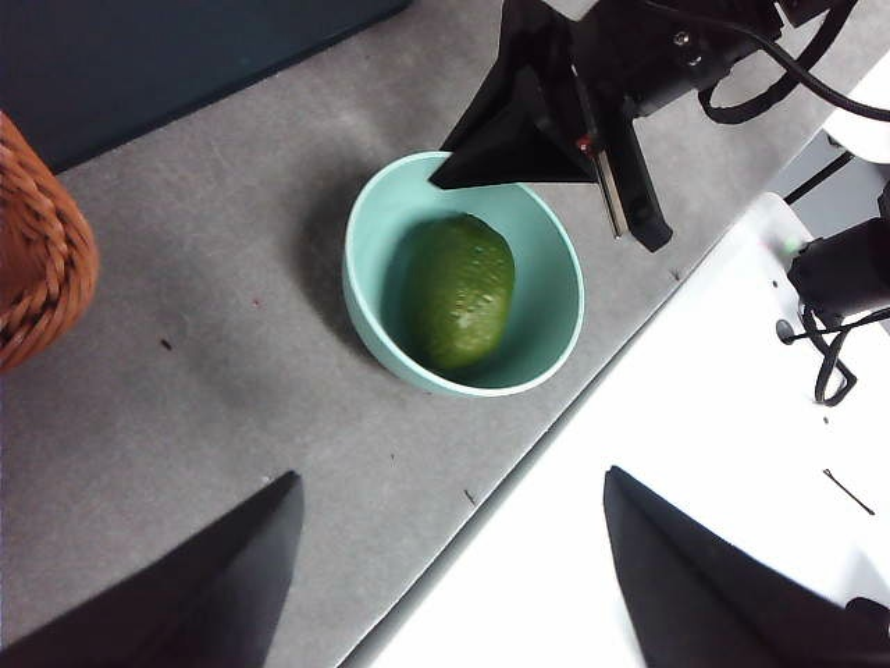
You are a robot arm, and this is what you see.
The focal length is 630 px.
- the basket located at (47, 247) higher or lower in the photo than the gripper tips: higher
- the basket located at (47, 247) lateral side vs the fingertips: left
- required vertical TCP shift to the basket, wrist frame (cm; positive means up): 2.5
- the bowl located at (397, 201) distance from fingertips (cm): 20.8
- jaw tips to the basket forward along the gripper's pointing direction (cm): 9.8
